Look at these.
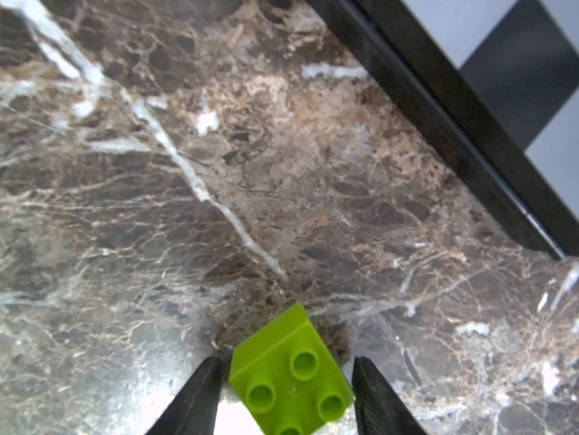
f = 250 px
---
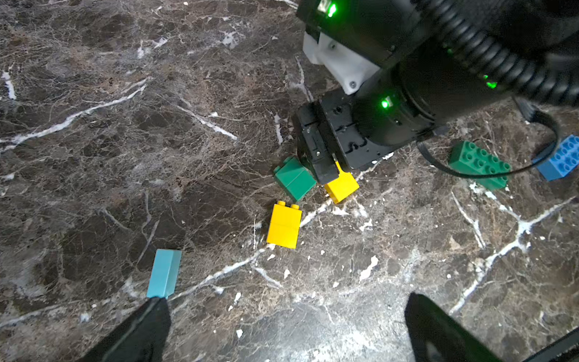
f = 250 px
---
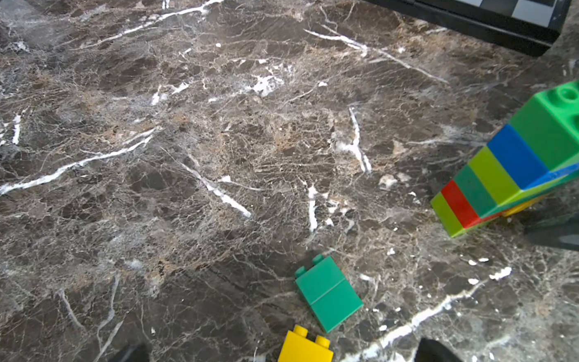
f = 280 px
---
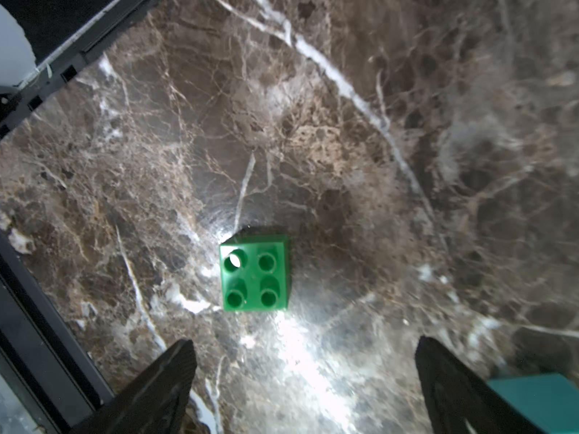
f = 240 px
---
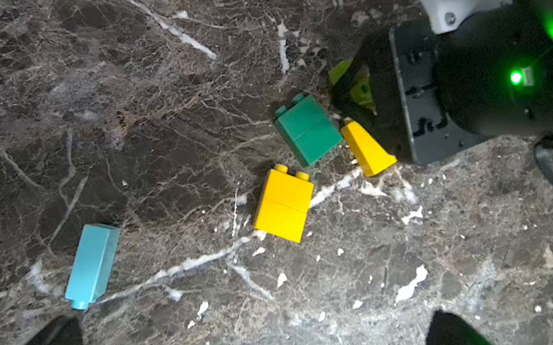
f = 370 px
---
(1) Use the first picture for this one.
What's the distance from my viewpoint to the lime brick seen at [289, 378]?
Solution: 81 mm
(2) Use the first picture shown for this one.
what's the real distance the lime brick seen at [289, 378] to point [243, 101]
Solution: 93 mm
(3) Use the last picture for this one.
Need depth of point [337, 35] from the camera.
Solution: 294 mm
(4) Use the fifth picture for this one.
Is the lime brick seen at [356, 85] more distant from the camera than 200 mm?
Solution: Yep
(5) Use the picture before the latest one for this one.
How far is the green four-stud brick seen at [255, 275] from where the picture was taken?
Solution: 117 mm
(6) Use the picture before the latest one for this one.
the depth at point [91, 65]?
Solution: 135 mm
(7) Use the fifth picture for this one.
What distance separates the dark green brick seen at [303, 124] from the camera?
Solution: 264 mm
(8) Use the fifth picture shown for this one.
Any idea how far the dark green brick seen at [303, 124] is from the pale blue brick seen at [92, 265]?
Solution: 157 mm
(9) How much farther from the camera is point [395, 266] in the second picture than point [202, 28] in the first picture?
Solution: 198 mm
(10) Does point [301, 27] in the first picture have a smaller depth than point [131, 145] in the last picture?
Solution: Yep
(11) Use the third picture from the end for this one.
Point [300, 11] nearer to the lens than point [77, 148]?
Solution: Nope
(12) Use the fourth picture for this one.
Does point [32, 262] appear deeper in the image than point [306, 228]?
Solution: Yep
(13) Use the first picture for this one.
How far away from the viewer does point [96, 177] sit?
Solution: 89 mm
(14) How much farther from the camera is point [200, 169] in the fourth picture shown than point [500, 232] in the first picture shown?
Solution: 24 mm
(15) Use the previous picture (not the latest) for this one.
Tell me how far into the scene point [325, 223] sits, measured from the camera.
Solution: 131 mm
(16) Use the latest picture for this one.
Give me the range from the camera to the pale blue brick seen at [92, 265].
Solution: 214 mm
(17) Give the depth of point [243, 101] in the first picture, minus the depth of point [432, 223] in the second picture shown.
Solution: -214 mm
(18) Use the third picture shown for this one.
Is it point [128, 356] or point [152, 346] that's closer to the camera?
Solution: Point [128, 356]
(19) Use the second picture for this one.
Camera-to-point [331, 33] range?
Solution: 120 mm
